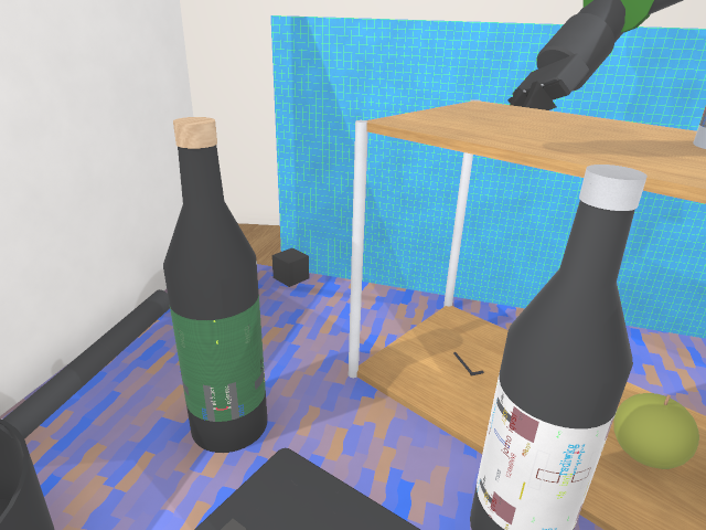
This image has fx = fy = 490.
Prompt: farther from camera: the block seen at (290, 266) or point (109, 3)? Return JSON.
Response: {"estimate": "block seen at (290, 266)"}

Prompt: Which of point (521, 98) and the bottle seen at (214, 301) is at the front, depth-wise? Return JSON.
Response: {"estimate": "bottle seen at (214, 301)"}

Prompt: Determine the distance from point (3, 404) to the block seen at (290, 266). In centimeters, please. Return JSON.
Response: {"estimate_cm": 38.1}

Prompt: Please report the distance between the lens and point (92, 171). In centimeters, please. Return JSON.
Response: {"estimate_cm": 57.2}

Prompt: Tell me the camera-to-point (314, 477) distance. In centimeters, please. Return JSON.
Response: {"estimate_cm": 42.6}

